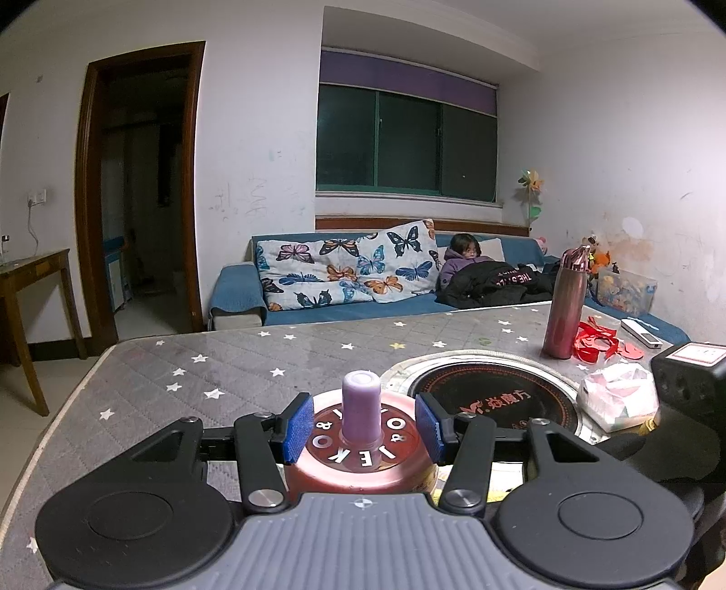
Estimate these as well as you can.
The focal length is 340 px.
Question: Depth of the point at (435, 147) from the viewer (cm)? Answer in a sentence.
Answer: The point at (435, 147) appears at a camera distance of 292.0 cm.

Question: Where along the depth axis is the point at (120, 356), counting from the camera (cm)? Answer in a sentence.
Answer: The distance between the lens and the point at (120, 356) is 50.2 cm.

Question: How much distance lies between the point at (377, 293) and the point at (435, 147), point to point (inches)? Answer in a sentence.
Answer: A straight line from the point at (377, 293) to the point at (435, 147) would be 74.3 in long.

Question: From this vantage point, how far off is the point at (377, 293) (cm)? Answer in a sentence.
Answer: The camera is separated from the point at (377, 293) by 198.4 cm.

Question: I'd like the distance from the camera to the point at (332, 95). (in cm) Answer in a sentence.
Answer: The point at (332, 95) is at a depth of 247.3 cm.

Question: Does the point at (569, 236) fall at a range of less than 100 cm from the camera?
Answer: no

